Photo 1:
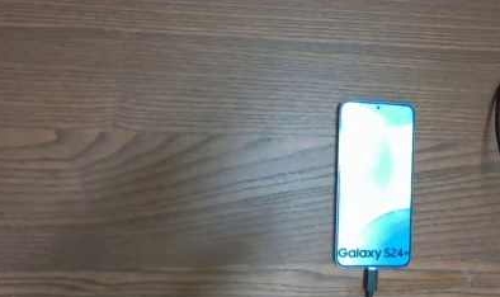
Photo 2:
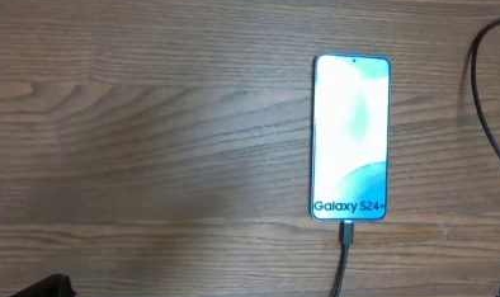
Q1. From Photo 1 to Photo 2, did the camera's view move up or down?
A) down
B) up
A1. A

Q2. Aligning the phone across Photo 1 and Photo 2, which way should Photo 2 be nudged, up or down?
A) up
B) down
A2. B

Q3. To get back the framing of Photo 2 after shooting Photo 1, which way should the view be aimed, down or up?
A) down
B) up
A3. A

